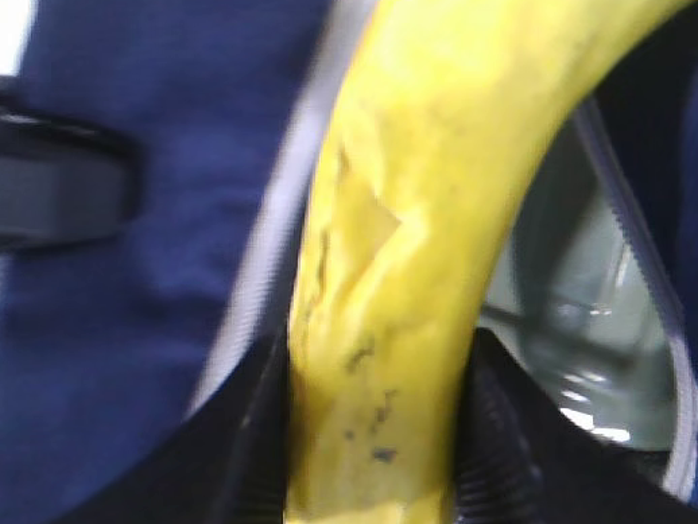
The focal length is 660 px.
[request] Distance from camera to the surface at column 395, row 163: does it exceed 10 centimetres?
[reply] no
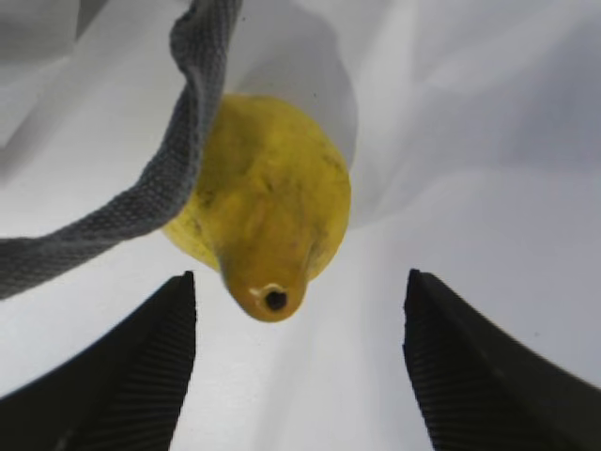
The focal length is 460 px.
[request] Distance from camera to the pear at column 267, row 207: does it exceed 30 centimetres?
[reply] no
